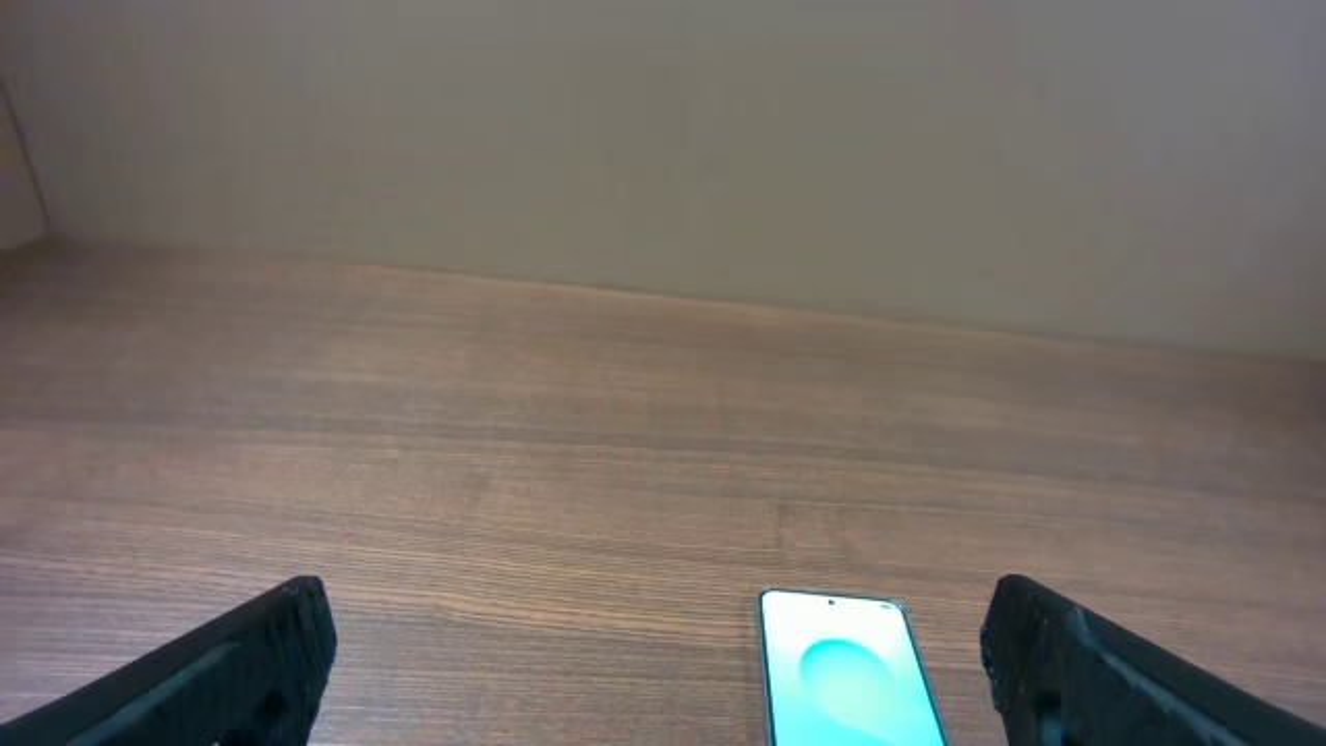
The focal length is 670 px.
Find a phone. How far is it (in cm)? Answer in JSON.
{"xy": [850, 697], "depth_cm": 27.2}
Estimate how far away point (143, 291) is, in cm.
52.6
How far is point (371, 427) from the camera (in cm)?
40.6
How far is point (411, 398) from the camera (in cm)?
43.7
